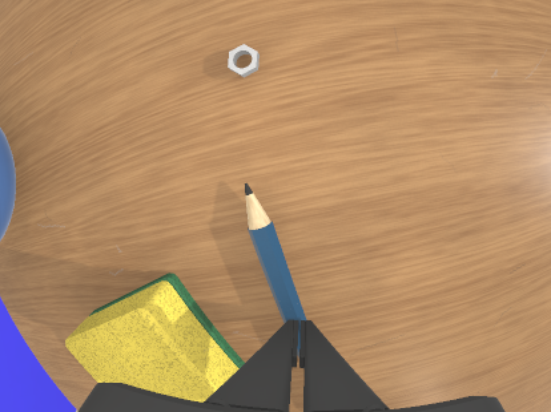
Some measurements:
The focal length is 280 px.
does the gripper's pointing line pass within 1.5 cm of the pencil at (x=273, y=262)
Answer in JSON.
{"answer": false}
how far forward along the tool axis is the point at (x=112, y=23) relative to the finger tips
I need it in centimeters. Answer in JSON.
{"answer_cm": 0.8}
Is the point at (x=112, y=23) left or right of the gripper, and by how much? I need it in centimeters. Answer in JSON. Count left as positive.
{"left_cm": 7.7}
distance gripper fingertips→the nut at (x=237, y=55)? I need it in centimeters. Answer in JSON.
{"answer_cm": 10.3}
